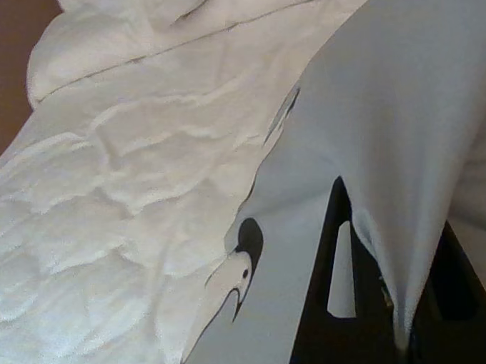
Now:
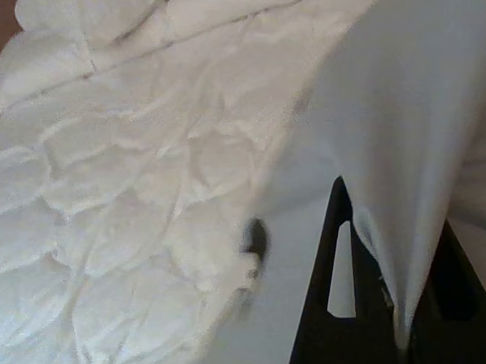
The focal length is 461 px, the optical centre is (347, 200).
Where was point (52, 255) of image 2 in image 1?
[120, 251]
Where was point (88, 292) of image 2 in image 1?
[172, 294]
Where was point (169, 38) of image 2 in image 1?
[233, 18]
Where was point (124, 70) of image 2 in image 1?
[182, 53]
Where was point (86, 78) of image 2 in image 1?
[138, 61]
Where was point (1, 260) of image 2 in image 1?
[59, 256]
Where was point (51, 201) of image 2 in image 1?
[113, 192]
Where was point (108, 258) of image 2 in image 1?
[192, 256]
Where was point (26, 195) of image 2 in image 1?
[82, 185]
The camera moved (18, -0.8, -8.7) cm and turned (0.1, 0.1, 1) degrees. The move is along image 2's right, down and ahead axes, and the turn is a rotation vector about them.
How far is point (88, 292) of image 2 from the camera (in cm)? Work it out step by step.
In image 1: (172, 294)
Lens distortion: small
With the camera's turn undone = (172, 294) rotated by (-0.1, -0.1, -1) degrees = (173, 298)
Parallax in x = 173 - 88 = 85 px
Pixels from centre = 173 - 347 = -174 px
Depth = (focal length × move right - pixels from centre × move ahead) / parallax = (461 × 18 - (-174) × (-8.7)) / 85 = (8298 - 1513.8) / 85 = 6784.2 / 85 = 79.8 cm
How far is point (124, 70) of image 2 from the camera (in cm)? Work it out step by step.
In image 1: (182, 53)
Lens distortion: small
With the camera's turn undone = (182, 53) rotated by (-0.1, -0.1, -1) degrees = (179, 57)
Parallax in x = 179 - 124 = 55 px
Pixels from centre = 179 - 347 = -168 px
Depth = (focal length × move right - pixels from centre × move ahead) / parallax = (461 × 18 - (-168) × (-8.7)) / 55 = (8298 - 1461.6) / 55 = 6836.4 / 55 = 124.3 cm
